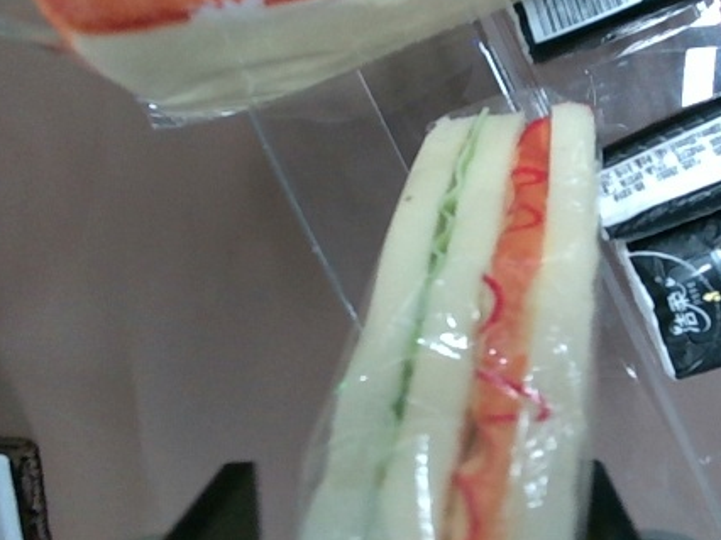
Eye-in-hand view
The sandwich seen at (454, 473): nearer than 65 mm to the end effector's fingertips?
yes
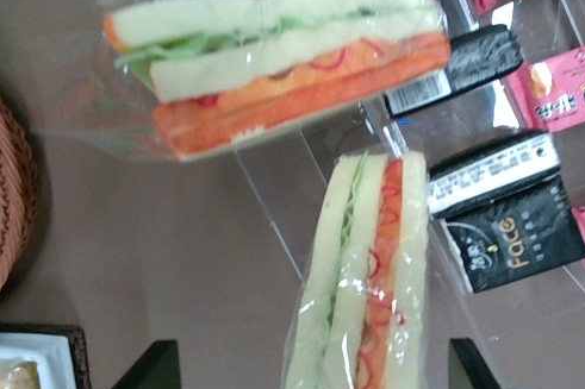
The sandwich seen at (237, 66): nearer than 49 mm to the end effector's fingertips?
no
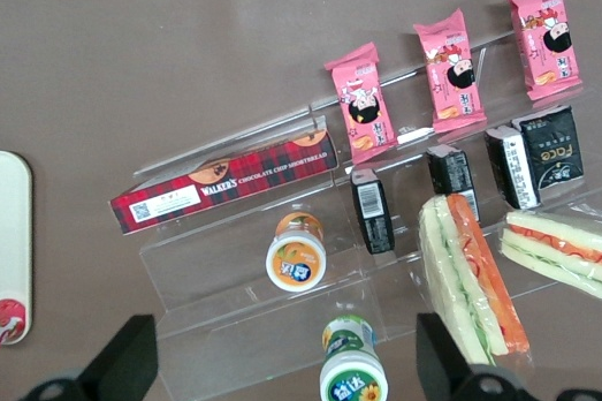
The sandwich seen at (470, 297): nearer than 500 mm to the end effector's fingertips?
yes
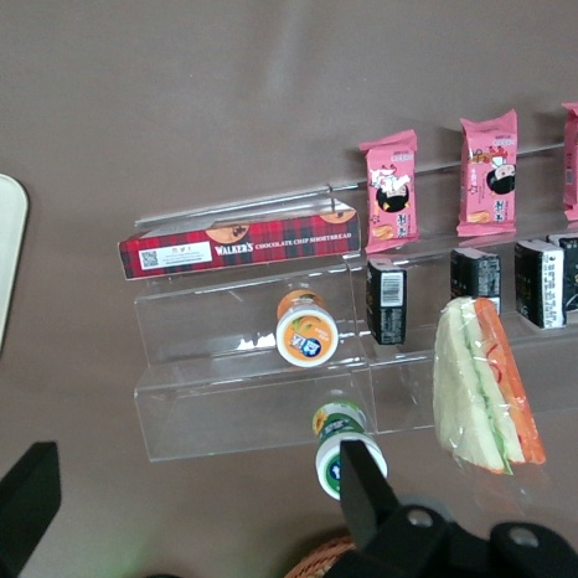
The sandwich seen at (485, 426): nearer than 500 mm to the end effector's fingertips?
yes
